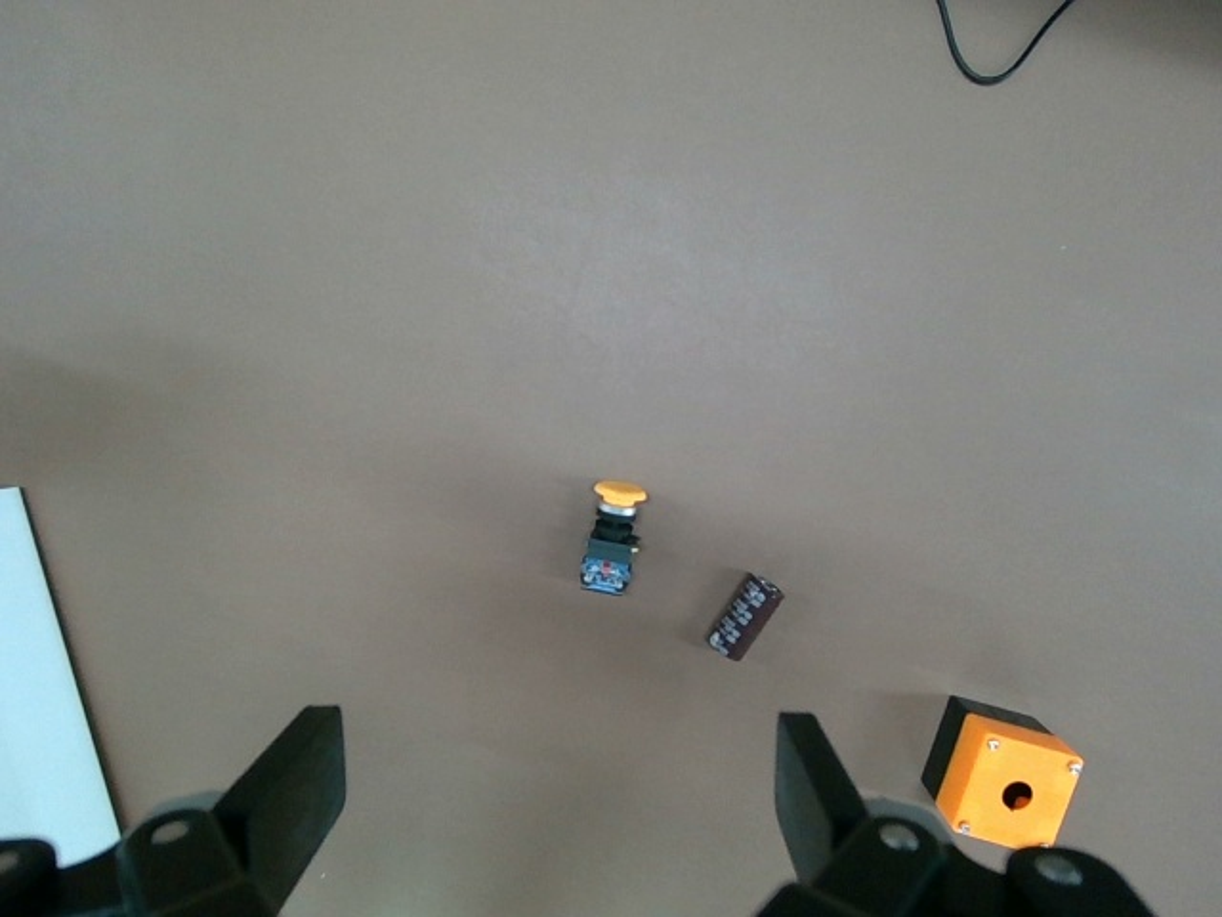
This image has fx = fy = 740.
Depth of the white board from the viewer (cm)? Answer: 54.7
